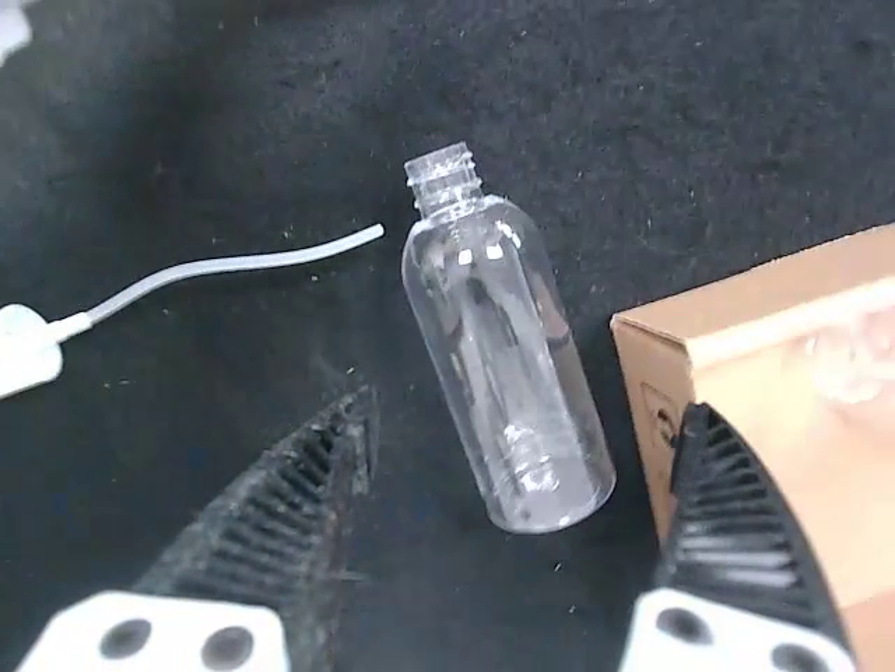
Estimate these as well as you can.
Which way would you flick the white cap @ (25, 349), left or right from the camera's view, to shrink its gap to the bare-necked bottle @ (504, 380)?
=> right
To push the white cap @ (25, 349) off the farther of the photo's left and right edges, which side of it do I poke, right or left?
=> left
